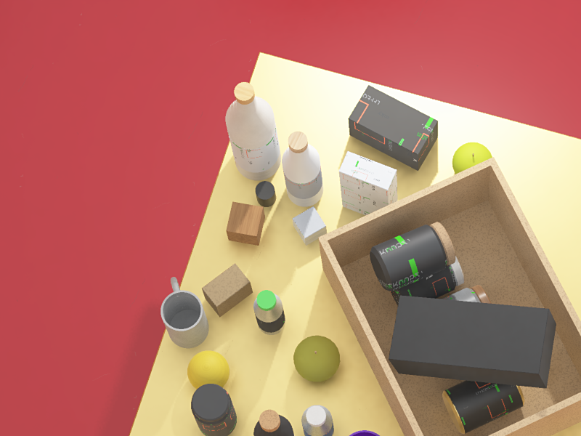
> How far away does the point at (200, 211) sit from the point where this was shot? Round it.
4.2 metres
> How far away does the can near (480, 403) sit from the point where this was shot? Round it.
3.4 metres
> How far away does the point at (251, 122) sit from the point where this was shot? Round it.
3.4 metres
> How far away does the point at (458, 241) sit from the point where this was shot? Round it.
3.5 metres
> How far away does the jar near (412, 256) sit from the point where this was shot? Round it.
3.4 metres
